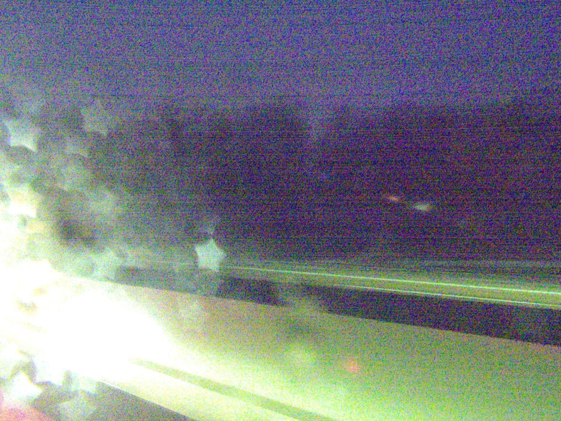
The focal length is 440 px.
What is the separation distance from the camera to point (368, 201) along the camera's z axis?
39.1m

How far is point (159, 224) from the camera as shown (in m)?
52.3

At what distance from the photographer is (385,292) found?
46.5ft

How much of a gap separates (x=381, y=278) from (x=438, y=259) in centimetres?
1196

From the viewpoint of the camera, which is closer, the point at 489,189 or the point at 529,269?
the point at 529,269

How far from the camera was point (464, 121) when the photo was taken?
38765 mm

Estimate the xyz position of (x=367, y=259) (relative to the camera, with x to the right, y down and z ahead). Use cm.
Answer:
(588, 331, 3135)

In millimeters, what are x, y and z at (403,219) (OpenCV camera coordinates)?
(9720, 718, 37014)

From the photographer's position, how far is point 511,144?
36.3m

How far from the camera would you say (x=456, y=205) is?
122 feet

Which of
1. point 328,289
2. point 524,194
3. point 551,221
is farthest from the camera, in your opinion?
point 524,194

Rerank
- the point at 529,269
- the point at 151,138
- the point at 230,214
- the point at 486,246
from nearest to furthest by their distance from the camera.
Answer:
the point at 529,269 → the point at 486,246 → the point at 230,214 → the point at 151,138

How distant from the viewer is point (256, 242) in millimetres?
42209

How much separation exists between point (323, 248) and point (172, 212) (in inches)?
846

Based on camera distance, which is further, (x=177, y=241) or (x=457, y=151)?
(x=177, y=241)

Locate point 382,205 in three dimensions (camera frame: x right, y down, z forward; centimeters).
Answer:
(840, -42, 3840)

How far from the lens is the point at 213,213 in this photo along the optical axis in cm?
4855

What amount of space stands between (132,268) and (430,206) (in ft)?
110

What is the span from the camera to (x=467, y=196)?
3729cm

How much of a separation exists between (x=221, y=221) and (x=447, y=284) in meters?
31.5

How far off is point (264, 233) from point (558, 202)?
23.4m

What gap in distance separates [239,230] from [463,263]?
22.0 metres

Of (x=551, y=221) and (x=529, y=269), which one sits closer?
(x=529, y=269)
